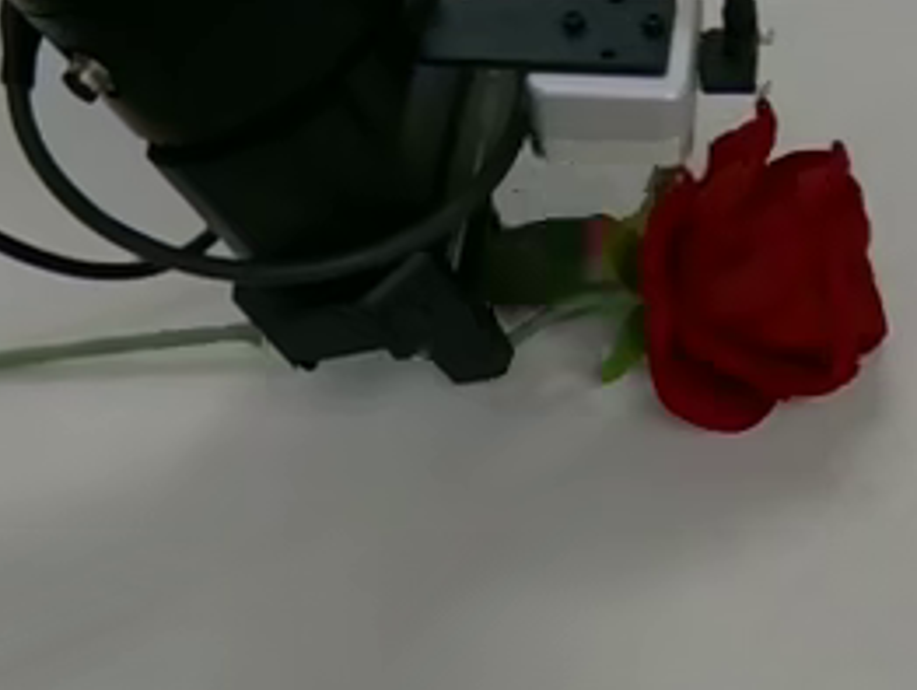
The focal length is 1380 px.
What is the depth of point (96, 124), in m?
0.524
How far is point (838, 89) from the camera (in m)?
0.459
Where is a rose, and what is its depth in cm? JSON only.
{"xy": [747, 285], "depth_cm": 37.1}
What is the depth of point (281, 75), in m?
0.317
